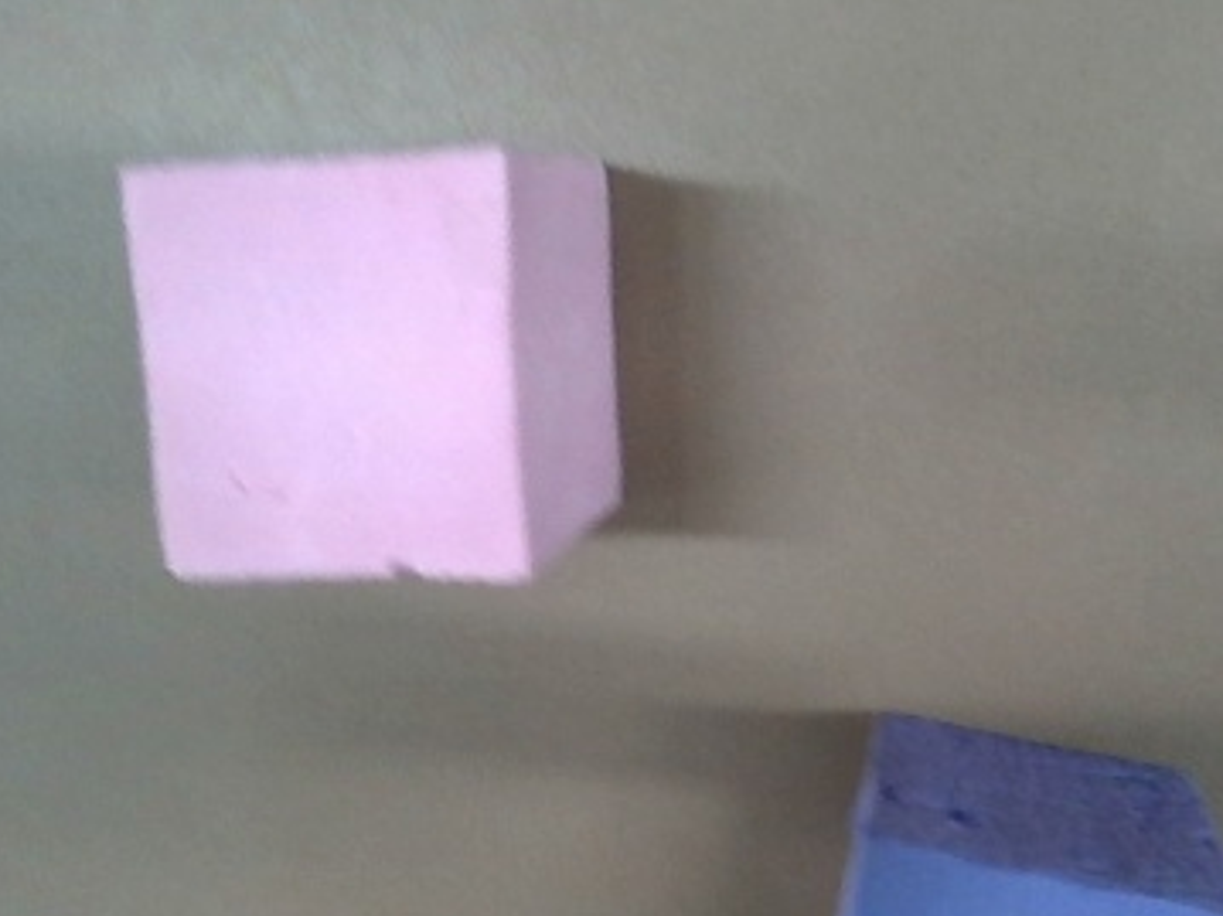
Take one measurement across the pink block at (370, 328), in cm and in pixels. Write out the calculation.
Physical span ≈ 6.1 cm
Endpoints: (363, 159), (381, 574)
Span in pixels = √((381 − 363)² + (574 − 159)²) = 415 px
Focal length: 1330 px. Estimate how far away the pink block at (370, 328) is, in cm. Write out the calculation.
Depth = focal length × physical span ÷ span in pixels = 1330 × 6.1 ÷ 415 = 19.5 cm
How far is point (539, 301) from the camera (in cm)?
20.2
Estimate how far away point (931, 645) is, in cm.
25.4
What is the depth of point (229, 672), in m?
0.28
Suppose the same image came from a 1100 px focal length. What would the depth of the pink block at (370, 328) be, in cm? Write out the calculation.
Depth = focal length × physical span ÷ span in pixels = 1100 × 6.1 ÷ 415 = 16.2 cm
